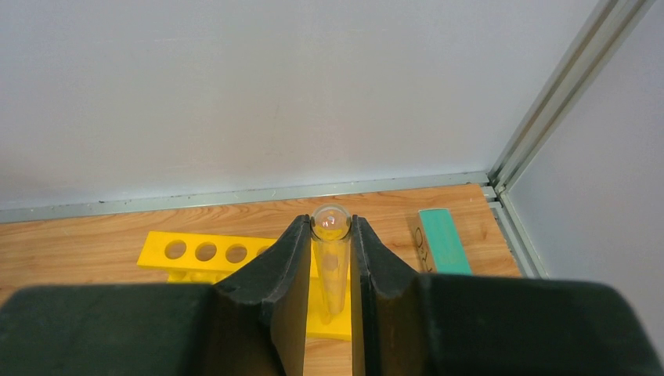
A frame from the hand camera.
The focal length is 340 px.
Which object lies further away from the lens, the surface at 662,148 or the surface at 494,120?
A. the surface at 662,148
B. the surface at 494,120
B.
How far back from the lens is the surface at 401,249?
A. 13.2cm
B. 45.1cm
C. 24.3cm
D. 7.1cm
B.
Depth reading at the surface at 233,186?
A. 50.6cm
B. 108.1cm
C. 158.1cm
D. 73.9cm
A.
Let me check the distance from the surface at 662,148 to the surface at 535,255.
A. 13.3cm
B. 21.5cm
B.
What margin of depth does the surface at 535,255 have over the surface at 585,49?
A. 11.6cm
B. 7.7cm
A.
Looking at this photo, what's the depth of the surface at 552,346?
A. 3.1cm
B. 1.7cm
A.
